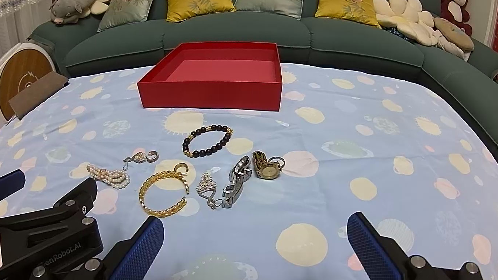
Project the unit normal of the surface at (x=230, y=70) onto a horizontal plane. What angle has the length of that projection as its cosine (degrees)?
89
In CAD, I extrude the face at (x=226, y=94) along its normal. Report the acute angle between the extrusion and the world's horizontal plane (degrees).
0
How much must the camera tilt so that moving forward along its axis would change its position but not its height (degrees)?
39
